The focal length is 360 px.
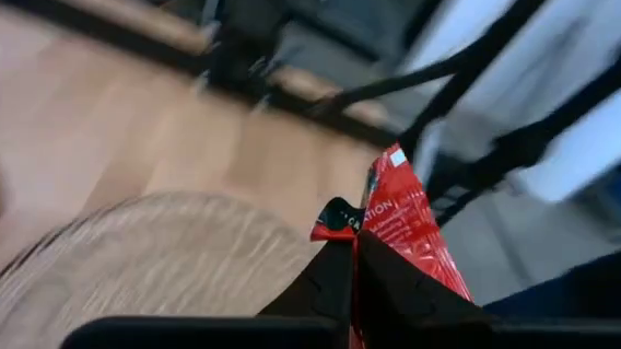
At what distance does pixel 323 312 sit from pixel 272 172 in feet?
1.59

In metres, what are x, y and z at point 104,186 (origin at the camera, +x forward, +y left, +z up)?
(0.400, 0.230, -0.014)

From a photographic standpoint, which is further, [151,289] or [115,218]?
[115,218]

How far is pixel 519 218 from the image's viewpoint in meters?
2.33

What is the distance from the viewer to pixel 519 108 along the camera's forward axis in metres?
3.09

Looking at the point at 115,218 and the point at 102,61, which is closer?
the point at 115,218

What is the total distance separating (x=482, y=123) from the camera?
3.26 metres

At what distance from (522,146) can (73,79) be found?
31.89 inches

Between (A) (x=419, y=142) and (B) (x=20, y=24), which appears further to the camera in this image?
(A) (x=419, y=142)

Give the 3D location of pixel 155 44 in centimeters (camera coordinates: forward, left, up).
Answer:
(60.3, 25.9, 21.8)

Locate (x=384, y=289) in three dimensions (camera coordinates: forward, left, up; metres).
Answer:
(0.068, -0.014, -0.022)

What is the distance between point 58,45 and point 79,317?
0.41 meters

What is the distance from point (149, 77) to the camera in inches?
21.92

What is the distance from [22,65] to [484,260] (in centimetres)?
197.7

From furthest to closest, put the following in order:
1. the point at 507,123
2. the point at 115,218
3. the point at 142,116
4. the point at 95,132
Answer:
the point at 507,123 → the point at 142,116 → the point at 95,132 → the point at 115,218

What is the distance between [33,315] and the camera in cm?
29.2

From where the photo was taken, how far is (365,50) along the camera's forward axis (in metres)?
0.95

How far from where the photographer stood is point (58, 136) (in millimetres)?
417

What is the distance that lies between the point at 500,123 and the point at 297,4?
2922 millimetres

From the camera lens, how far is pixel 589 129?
237.4 cm

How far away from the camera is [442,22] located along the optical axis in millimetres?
2757

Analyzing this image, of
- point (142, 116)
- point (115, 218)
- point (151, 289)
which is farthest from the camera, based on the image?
point (142, 116)

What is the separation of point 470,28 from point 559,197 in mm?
1459
